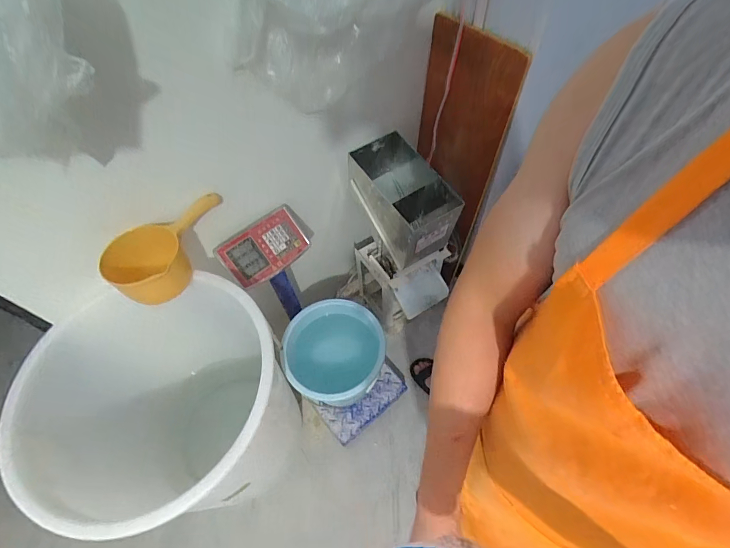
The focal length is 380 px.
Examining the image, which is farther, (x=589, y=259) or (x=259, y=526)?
(x=259, y=526)

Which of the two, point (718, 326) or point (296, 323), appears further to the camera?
point (296, 323)

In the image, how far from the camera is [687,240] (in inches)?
7.82

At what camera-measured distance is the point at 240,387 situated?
1390 mm

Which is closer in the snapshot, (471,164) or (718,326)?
(718,326)

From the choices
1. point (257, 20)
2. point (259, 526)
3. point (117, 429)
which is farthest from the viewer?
point (259, 526)

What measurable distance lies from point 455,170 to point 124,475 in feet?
4.698

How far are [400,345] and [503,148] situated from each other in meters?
0.849

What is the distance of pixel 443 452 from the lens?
425 millimetres

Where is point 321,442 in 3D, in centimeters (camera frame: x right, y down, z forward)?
(-16.1, 62.1, 138.2)

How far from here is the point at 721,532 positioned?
211 mm

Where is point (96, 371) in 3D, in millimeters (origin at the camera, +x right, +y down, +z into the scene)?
(-768, 279, 1072)

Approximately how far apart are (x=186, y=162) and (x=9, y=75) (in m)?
0.647

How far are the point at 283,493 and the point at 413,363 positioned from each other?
0.663 meters

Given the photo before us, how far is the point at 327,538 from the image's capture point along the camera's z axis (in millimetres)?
1296

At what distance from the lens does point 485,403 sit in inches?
16.76

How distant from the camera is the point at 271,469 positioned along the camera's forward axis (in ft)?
4.275

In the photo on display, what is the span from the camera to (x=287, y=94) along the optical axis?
2.985ft

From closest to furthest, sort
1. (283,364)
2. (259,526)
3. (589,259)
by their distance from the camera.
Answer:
(589,259) < (283,364) < (259,526)

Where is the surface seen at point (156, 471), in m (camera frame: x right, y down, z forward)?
(-0.680, 0.644, 1.226)

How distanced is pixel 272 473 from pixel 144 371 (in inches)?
21.67

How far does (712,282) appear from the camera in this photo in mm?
192

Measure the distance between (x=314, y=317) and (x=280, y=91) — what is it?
27.12 inches
